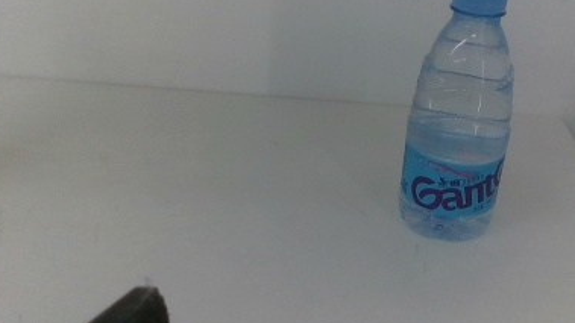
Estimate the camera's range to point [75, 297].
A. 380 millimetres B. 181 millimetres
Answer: A
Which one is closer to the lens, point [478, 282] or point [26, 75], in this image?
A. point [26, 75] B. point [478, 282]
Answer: B
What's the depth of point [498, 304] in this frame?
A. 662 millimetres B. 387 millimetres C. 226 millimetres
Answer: B
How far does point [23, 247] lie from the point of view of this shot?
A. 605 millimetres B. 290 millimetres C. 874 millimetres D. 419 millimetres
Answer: D
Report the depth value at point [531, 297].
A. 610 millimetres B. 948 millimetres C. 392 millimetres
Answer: C
